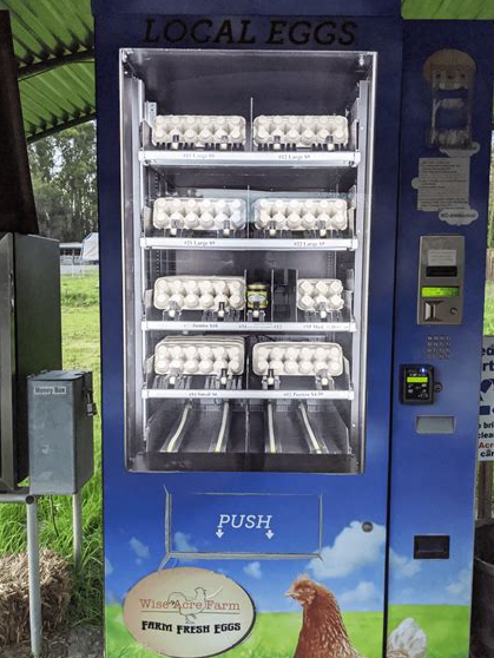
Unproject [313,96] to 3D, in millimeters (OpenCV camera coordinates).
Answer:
(282, -995, 2468)

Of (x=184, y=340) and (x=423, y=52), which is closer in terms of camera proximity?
(x=423, y=52)

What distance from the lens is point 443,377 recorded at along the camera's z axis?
217 centimetres

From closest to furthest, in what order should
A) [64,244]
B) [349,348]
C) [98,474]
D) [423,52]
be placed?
1. [423,52]
2. [349,348]
3. [64,244]
4. [98,474]

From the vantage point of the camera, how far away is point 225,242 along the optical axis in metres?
2.15

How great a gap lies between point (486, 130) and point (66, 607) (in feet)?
9.21

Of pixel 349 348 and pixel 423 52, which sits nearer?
pixel 423 52

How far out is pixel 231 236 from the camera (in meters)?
2.45

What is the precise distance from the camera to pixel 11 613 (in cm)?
269

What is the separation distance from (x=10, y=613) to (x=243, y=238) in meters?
2.03

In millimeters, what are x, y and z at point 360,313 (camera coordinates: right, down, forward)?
(426, -60, 2167)

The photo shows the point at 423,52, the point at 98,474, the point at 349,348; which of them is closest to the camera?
the point at 423,52

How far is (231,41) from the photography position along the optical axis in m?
2.04

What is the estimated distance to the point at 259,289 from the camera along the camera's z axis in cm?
241

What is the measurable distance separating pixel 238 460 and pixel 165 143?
1.28m

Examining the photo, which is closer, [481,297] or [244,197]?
[481,297]

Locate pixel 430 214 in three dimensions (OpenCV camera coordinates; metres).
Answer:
(0.68, -0.43, 2.13)

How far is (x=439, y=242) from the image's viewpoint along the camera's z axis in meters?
2.13

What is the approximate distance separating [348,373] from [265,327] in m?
0.43

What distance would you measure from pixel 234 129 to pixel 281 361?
0.97 meters

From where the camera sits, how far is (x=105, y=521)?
2192 millimetres

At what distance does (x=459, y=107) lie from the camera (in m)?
2.11

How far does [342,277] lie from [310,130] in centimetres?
65
